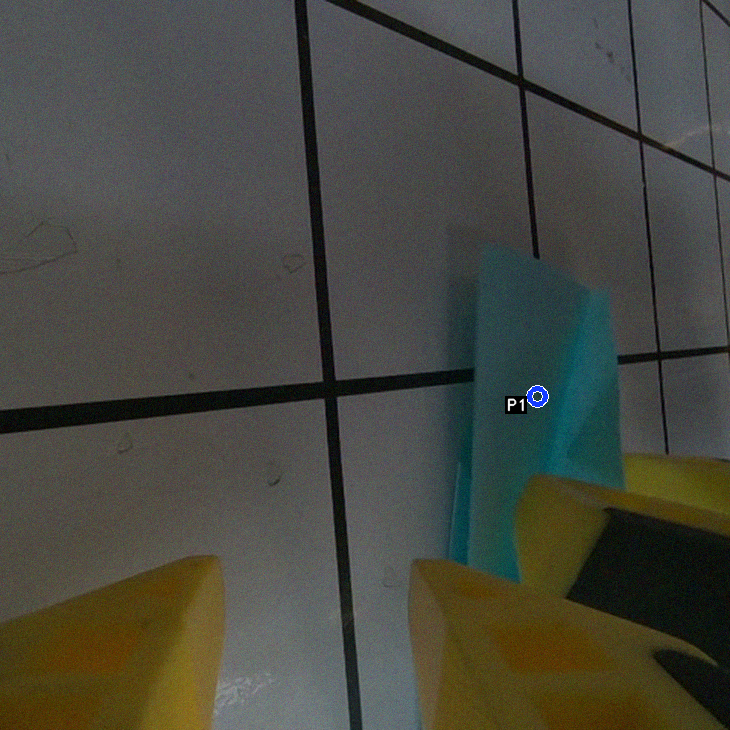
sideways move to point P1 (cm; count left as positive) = -7
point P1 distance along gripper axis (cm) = 10
